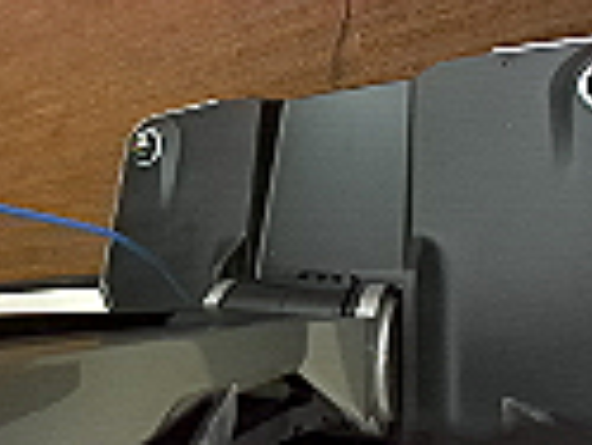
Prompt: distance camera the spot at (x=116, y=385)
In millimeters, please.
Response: 162 millimeters

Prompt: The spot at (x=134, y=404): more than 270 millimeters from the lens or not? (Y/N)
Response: N

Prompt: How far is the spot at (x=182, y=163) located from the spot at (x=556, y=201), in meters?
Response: 0.424 meters

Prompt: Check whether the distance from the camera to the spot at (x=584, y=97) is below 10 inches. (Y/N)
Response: N

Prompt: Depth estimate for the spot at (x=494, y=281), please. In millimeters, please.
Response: 385 millimeters

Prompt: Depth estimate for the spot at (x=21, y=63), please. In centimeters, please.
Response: 119.9 centimeters

